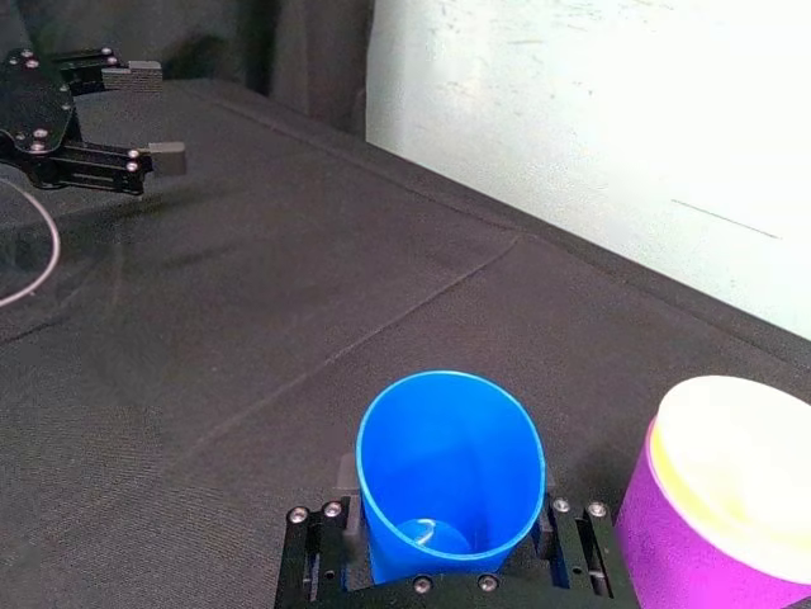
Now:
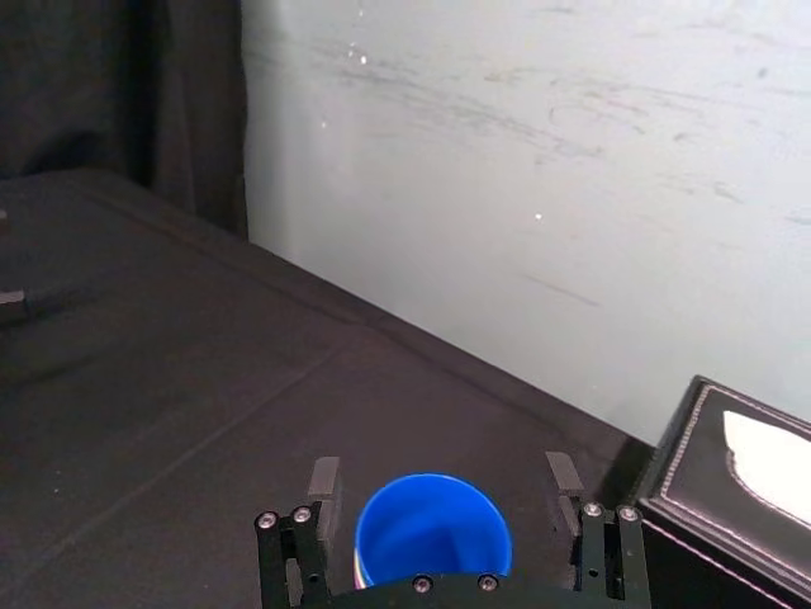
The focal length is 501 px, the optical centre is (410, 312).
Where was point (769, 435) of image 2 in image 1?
out of view
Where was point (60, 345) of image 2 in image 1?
[200, 232]
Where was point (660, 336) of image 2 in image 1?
out of view
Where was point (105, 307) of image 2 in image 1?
[241, 200]
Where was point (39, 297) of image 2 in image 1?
[175, 188]
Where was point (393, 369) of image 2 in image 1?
[566, 278]
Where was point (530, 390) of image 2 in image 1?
[736, 311]
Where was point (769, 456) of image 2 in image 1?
out of view
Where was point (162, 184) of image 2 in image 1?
[278, 101]
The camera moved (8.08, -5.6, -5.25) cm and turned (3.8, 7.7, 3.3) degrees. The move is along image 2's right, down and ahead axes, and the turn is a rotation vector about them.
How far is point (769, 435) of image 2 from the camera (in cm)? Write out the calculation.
Same point in image 1: out of view, so can't triangulate
Depth ≈ 25.9 cm
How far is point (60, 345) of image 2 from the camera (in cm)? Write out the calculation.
Same point in image 1: (200, 232)
Lens distortion: small
With the camera's turn undone = (200, 232) rotated by (-3.8, -7.7, -3.3) degrees = (114, 276)
Parallax in y = 276 - 345 = -69 px
Pixels from centre = 276 - 312 = -36 px
Depth = (focal length * move down - pixels from centre * move ahead) / parallax = (501 * (-5.6) - (-36) * (-5.25)) / (-69) = (-2805.6 - 189) / (-69) = -2994.6 / (-69) = 43.4 cm
